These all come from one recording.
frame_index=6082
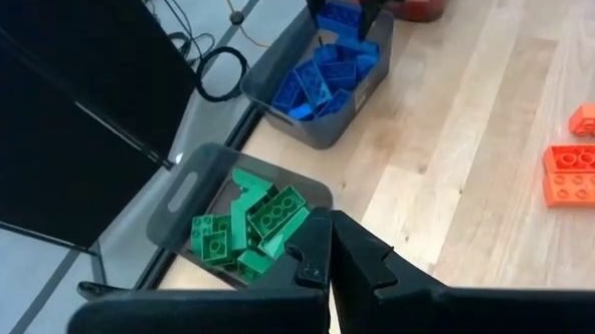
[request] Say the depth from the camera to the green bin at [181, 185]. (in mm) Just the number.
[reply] 412
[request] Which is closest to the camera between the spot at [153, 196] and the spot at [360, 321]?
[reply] spot at [360, 321]
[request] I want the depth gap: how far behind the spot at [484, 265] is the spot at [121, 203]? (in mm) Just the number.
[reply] 1230
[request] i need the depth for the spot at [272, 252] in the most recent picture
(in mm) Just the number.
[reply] 355
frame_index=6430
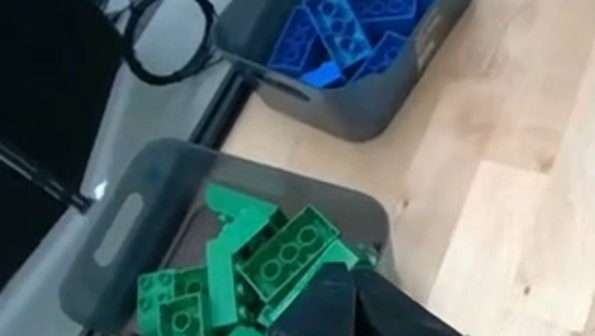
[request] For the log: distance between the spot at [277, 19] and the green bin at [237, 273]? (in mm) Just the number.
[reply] 225
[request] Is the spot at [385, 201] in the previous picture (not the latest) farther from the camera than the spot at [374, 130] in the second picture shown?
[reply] No
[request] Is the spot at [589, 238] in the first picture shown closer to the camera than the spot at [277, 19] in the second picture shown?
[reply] Yes
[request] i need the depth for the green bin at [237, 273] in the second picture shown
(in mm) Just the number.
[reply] 396
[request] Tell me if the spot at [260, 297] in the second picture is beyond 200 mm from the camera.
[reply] Yes
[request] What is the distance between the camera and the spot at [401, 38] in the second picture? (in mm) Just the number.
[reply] 474
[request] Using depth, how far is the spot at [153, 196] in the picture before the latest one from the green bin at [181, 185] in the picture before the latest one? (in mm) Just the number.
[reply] 1300
